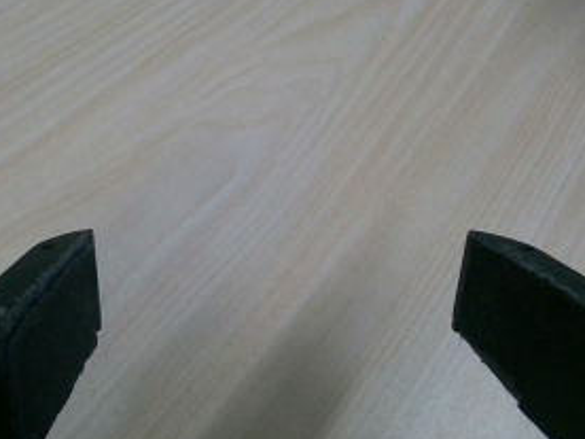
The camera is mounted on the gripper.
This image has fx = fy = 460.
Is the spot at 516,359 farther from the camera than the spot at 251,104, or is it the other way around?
the spot at 251,104

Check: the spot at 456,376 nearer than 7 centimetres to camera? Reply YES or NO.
NO

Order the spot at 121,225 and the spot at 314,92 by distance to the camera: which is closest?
the spot at 121,225

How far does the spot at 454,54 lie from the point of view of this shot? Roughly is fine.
20 centimetres

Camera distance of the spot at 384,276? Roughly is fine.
15 centimetres

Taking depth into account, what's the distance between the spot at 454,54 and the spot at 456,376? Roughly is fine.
13 centimetres

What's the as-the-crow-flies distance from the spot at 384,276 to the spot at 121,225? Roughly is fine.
8 centimetres

